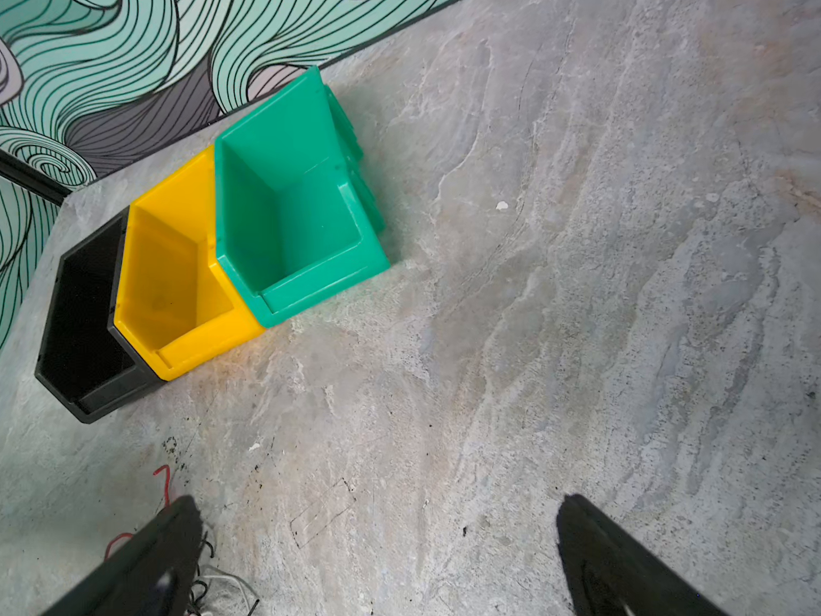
After spinning the image a half circle, would the yellow bin at pixel x=182, y=317 lie right or left of centre?
Options: left | right
right
Suppose you trimmed away the left half of the picture. Would most of the black bin at pixel x=93, y=373 remain?
Options: no | yes
no
